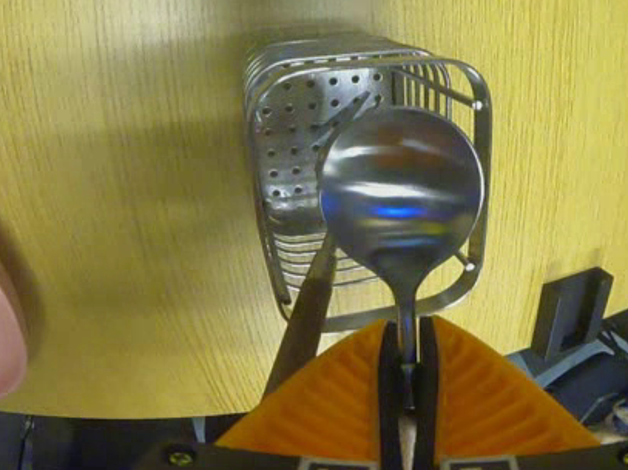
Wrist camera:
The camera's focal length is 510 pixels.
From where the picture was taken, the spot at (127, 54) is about 8.3 inches away.
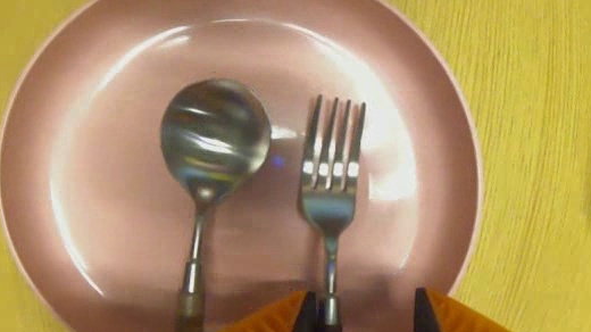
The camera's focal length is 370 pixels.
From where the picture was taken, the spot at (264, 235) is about 6.4 inches away.
